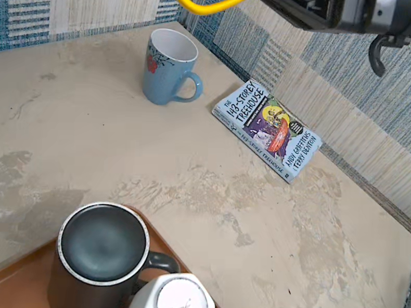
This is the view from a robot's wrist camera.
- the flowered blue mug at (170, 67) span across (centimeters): 8.5
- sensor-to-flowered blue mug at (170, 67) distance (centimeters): 55.7
